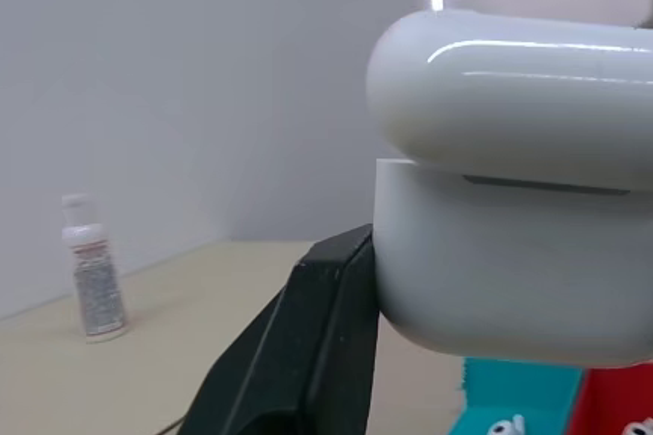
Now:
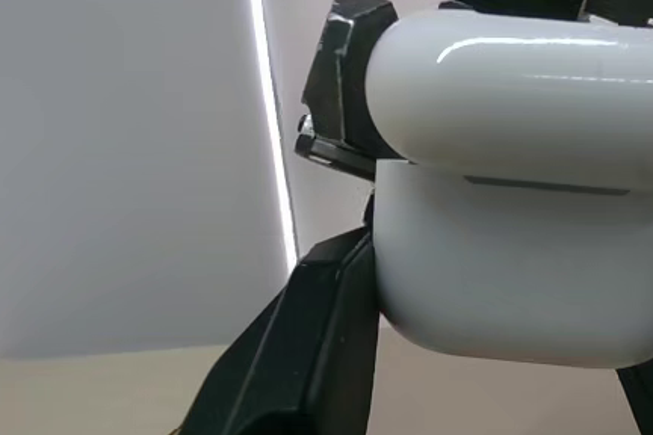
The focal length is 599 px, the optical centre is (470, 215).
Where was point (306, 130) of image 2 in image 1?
moved
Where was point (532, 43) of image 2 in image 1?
moved
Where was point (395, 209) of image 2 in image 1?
moved
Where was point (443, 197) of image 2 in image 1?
moved
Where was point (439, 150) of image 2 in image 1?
on the gripper
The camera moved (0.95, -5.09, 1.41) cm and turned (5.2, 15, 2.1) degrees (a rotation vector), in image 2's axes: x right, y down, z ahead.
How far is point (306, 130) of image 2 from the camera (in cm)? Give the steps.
Same point in image 1: it moved, so can't triangulate
Depth by eye ≈ 15.2 cm
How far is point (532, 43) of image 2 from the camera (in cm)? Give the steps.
Same point in image 1: it moved, so can't triangulate
Depth by eye ≈ 7.1 cm
